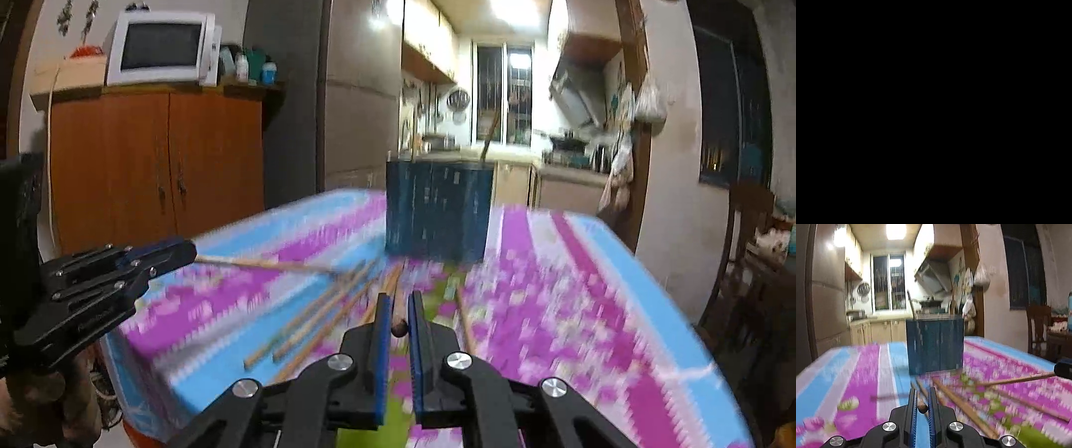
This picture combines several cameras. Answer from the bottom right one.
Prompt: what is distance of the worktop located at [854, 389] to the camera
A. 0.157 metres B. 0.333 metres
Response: B.

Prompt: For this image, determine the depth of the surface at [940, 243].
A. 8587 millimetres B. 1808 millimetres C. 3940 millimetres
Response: B.

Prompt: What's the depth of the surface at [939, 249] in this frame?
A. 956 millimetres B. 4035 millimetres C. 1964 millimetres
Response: C.

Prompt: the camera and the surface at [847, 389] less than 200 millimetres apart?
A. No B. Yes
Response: A.

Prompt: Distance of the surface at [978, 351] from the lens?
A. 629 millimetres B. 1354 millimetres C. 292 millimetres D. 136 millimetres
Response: A.

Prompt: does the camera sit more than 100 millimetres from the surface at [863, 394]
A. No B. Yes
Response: B.

